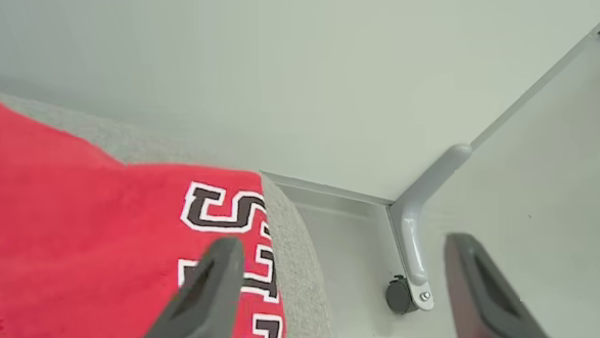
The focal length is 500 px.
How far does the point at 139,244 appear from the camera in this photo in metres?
0.214

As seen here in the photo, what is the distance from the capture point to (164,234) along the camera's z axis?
0.739 feet

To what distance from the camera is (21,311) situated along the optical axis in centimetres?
16.8

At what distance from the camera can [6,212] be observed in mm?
179

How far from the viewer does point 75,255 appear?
191 mm

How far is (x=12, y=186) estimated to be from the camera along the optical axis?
0.605ft
